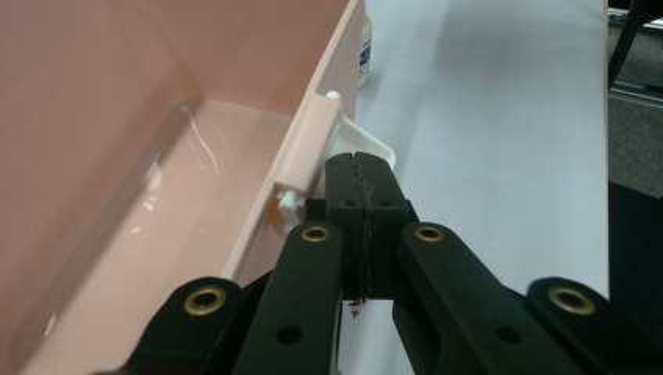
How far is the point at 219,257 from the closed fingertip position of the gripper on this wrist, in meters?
0.134

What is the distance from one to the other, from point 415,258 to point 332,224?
0.020m

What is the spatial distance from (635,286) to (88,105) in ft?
1.399

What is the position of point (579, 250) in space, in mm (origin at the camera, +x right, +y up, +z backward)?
(153, -39, -207)

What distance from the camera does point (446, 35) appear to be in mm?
308

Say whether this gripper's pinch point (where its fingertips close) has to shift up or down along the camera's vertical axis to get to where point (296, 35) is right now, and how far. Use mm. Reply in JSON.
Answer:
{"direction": "up", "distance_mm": 85}

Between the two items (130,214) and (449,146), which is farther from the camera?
(449,146)

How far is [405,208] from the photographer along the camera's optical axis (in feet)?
0.270

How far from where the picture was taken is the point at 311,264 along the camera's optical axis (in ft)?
0.217

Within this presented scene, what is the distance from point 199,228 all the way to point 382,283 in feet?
0.543

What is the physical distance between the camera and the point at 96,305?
195 mm

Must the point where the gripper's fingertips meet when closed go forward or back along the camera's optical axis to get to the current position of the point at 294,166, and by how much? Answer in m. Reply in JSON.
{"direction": "back", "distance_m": 0.027}

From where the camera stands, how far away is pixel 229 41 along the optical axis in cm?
21.7

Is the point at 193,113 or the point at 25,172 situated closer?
the point at 25,172

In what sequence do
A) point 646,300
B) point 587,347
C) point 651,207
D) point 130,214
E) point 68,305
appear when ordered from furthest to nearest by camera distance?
point 651,207 > point 646,300 > point 130,214 > point 68,305 > point 587,347

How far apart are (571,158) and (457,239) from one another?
0.726 ft

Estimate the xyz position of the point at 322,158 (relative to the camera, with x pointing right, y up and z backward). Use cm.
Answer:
(-0.2, 0.8, -8.7)

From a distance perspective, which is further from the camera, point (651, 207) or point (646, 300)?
point (651, 207)

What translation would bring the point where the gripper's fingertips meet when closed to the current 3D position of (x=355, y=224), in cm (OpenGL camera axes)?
(0.1, -1.3, 2.6)

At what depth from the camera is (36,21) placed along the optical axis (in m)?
0.167

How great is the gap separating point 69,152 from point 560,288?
243 mm

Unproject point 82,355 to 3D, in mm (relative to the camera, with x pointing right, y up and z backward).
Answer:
(-135, -91, -182)

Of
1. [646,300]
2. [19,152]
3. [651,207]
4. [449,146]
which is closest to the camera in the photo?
[19,152]

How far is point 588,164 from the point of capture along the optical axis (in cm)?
23.8

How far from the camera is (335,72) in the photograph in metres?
0.114

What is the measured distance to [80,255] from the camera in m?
0.209

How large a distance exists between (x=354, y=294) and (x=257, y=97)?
204 millimetres
